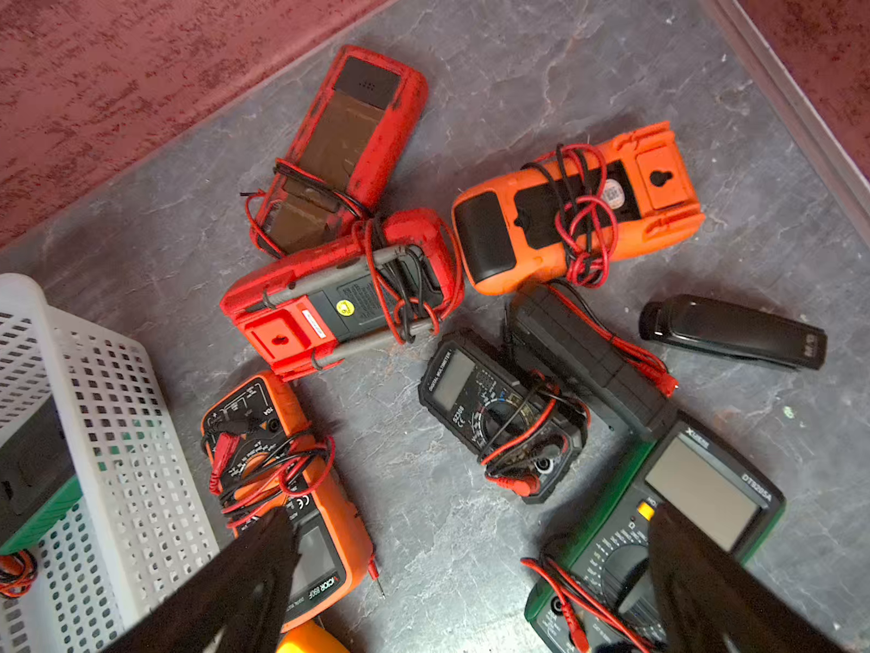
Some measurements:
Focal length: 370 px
Q1. Which side of the image is free of the green meter at [699, 492], left or right?
A1. Left

Q2. Cropping in from just one edge, from which edge, bottom or top, would the face-down orange meter at [576, 208] survive longer than the green meter at [699, 492]?
A2. Bottom

